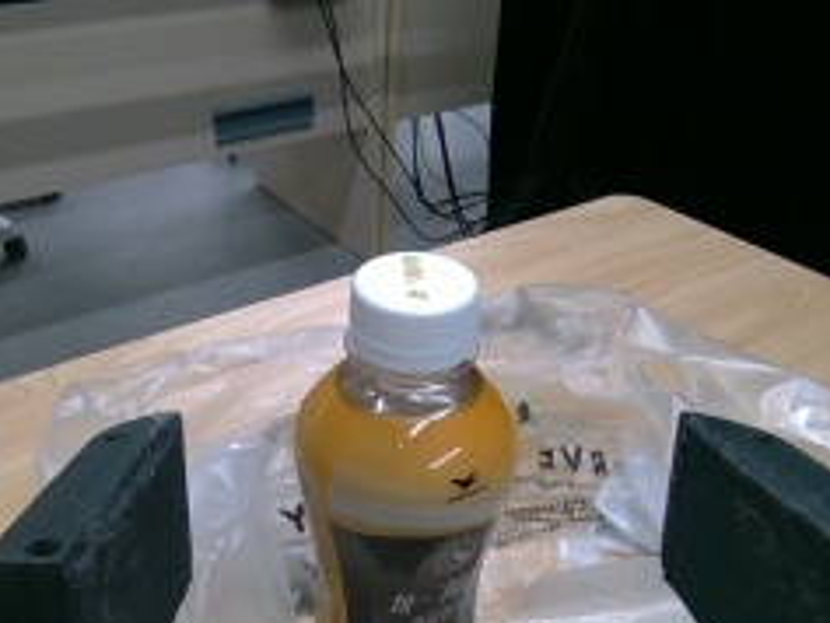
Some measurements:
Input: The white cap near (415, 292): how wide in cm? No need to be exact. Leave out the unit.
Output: 3
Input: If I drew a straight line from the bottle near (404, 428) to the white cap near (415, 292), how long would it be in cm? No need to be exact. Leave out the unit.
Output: 3
